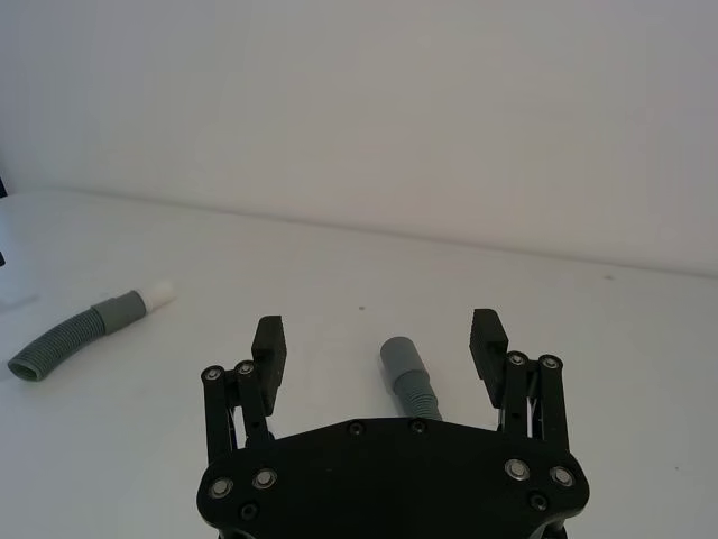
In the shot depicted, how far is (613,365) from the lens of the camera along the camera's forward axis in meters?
0.34

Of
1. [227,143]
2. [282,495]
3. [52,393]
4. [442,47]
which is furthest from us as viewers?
[227,143]

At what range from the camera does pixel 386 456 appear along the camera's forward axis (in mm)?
108

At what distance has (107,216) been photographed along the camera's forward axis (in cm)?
56.0

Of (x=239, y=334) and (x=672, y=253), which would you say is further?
(x=672, y=253)

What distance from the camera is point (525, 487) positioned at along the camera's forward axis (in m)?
0.10

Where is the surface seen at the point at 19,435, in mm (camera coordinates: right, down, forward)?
(-220, 107, 281)

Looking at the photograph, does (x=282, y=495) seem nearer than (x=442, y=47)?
Yes

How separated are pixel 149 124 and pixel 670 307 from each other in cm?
60.2

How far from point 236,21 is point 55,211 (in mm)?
344

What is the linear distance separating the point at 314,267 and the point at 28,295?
0.27 meters

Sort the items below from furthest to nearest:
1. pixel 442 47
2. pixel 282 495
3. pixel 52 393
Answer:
pixel 442 47 → pixel 52 393 → pixel 282 495

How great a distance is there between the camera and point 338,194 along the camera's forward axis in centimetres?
52.5

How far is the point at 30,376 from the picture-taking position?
318mm

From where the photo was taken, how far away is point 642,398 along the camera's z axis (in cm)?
30.6

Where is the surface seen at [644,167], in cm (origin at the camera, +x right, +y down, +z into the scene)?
(27.6, -9.9, 42.5)

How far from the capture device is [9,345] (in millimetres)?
351

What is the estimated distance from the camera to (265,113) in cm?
49.6

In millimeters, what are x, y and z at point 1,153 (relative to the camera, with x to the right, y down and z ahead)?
(-505, -163, 614)

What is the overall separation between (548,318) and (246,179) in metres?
0.38

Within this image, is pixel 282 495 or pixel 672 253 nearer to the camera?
pixel 282 495

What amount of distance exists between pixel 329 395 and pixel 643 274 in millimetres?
358

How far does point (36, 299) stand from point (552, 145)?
0.52 metres
